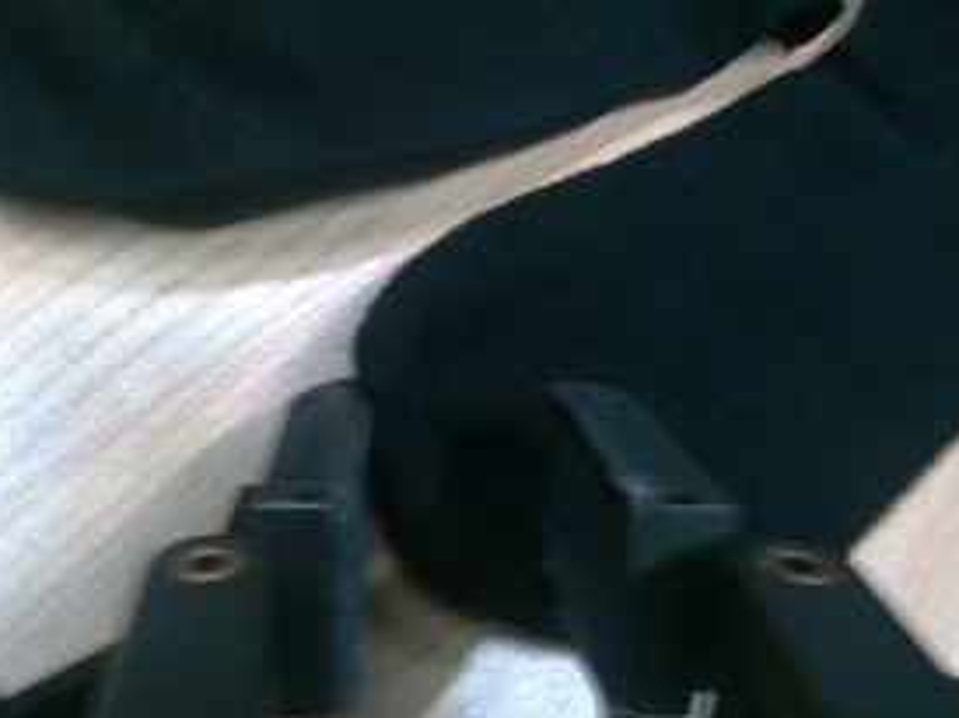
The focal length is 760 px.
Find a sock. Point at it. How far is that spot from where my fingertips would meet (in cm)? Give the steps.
Where the fingertips would meet: pixel (453, 471), depth ≈ 11.4 cm
Sock: pixel (834, 264), depth ≈ 15.2 cm
Forward = object depth - fingertip depth = 15.2 - 11.4 = 3.8 cm
Right of the fingertips ≈ 8.0 cm
Down from the fingertips ≈ -3.9 cm
Total distance = √(forward² + right² + down²) = √(3.8² + 8.0² + (-3.9)²) = 9.7 cm
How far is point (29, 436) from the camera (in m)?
0.10
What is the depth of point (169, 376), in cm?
11.2
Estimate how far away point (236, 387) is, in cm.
11.4
